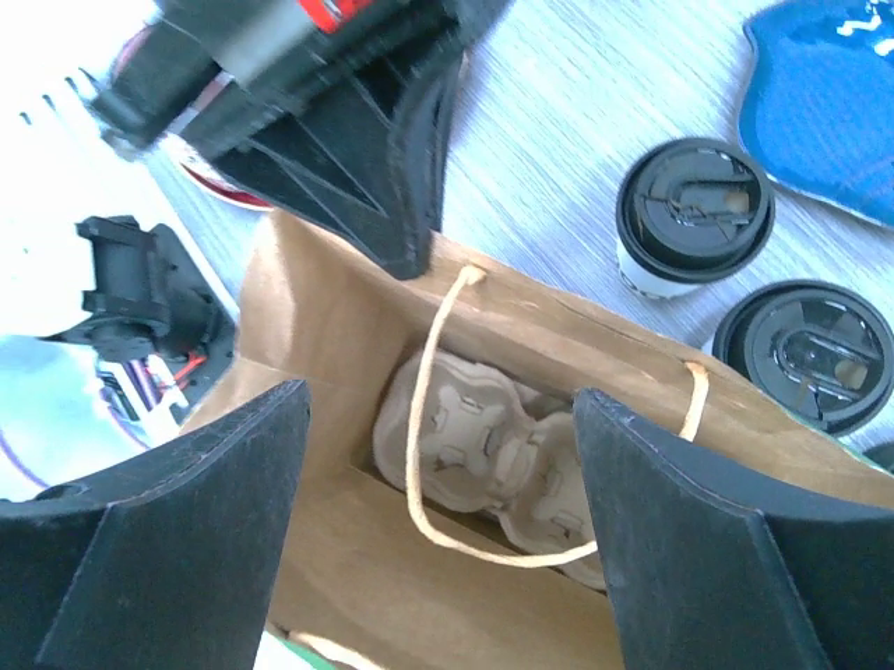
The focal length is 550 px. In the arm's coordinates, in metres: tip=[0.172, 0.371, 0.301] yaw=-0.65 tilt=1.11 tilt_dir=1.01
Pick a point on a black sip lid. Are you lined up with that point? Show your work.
Black sip lid: at (696, 203)
Spot straight below the gripper: (508, 436)
Error right in the picture ≈ 0.117 m
Error up in the picture ≈ 0.127 m
Picture right, in the arm's axes = (cos(yaw), sin(yaw)) = (cos(-0.65), sin(-0.65)) = (0.796, -0.605)
Picture up, in the arm's axes = (-sin(yaw), cos(yaw)) = (0.605, 0.796)
Move = error right * picture right + error up * picture up = 0.117 * (0.796, -0.605) + 0.127 * (0.605, 0.796) = (0.170, 0.030) m
Target = tip + move = (0.172, 0.371) + (0.170, 0.030) = (0.342, 0.401) m
Length of the move = sqrt(0.170^2 + 0.030^2) = 0.173 m
Lined up (within 0.02 m)? 0.173 >= 0.02, so no
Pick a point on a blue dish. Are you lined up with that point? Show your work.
Blue dish: at (817, 103)
Spot straight below the gripper: (508, 436)
Error right in the picture ≈ 0.236 m
Error up in the picture ≈ 0.243 m
Picture right, in the arm's axes = (cos(yaw), sin(yaw)) = (cos(-0.65), sin(-0.65)) = (0.796, -0.605)
Picture up, in the arm's axes = (-sin(yaw), cos(yaw)) = (0.605, 0.796)
Move = error right * picture right + error up * picture up = 0.236 * (0.796, -0.605) + 0.243 * (0.605, 0.796) = (0.335, 0.051) m
Target = tip + move = (0.172, 0.371) + (0.335, 0.051) = (0.507, 0.422) m
Length of the move = sqrt(0.335^2 + 0.051^2) = 0.339 m
Lined up (within 0.02 m)? 0.339 >= 0.02, so no
